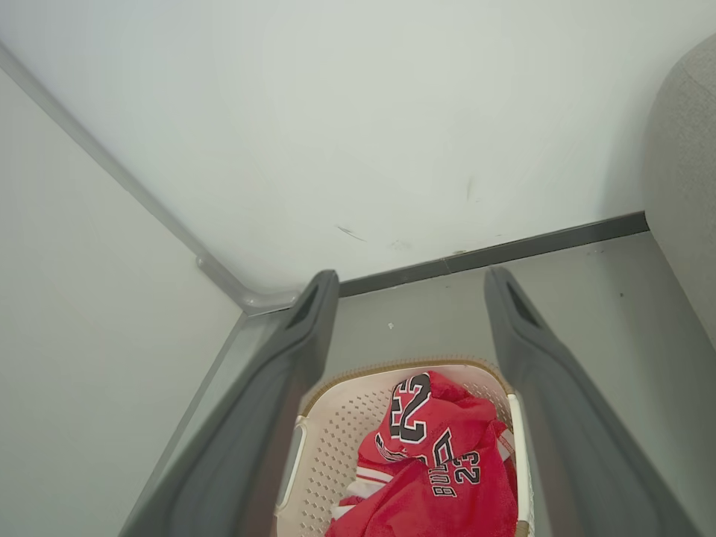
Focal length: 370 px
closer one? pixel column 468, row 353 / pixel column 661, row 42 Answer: Pixel column 661, row 42
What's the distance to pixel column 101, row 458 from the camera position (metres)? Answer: 0.626 meters
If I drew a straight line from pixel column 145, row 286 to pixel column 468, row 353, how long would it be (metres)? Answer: 0.618 meters
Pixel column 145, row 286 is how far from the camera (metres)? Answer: 0.745 meters
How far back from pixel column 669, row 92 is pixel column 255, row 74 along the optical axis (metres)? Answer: 0.208 meters
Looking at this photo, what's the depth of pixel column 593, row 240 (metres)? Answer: 0.627 meters
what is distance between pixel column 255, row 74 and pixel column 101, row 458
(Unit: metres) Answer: 0.654 meters
